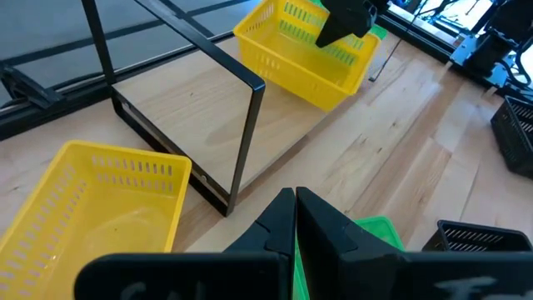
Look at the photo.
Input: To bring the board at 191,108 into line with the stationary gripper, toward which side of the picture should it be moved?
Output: right
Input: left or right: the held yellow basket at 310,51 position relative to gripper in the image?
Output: right
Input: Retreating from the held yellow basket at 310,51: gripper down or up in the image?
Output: down
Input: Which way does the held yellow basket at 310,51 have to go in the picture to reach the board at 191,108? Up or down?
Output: down
